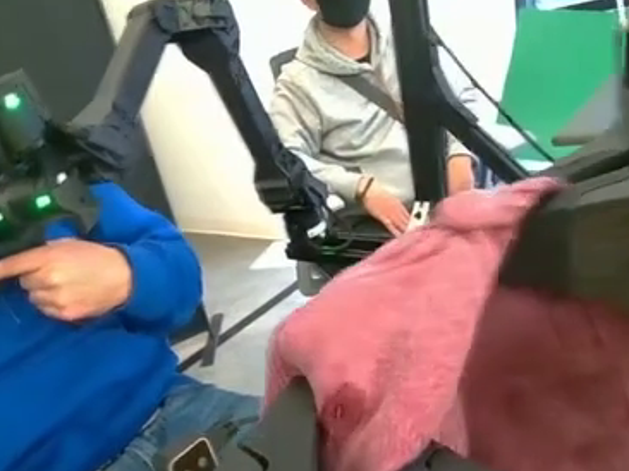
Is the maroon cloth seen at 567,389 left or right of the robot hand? Right.
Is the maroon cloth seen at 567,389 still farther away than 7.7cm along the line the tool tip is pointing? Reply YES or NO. NO.
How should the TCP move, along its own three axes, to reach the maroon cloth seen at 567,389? Right by 7.4cm, down by 2.4cm and forward by 4.5cm.
